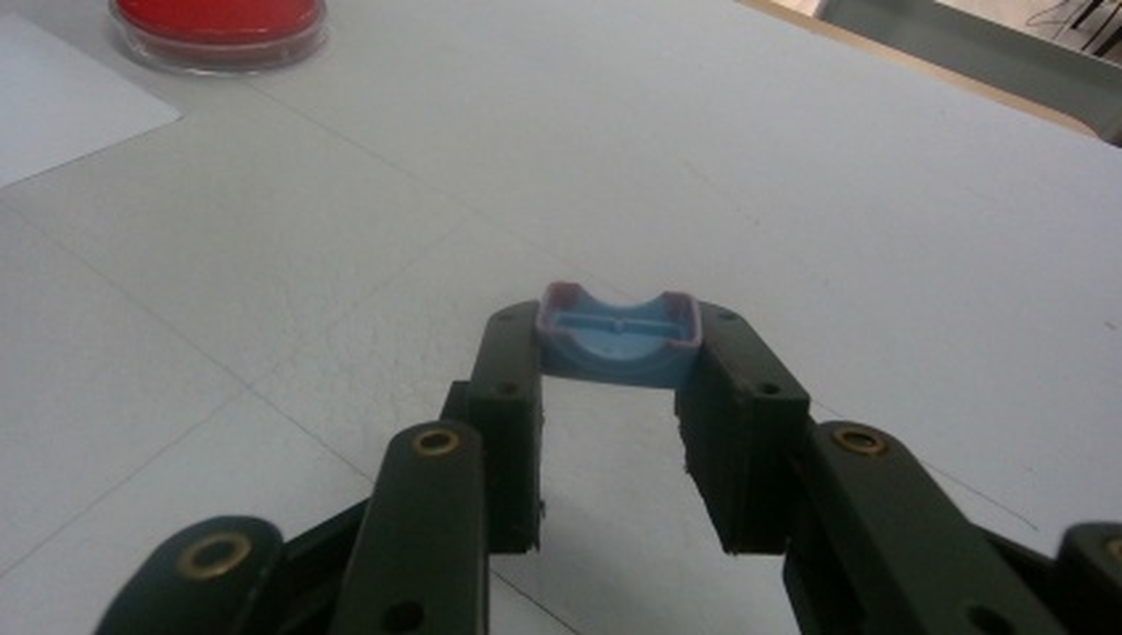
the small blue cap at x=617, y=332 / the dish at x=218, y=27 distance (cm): 23.0
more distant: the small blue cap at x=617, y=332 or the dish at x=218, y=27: dish
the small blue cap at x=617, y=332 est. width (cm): 1.1
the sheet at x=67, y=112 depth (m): 0.195
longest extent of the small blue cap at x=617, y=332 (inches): 0.9
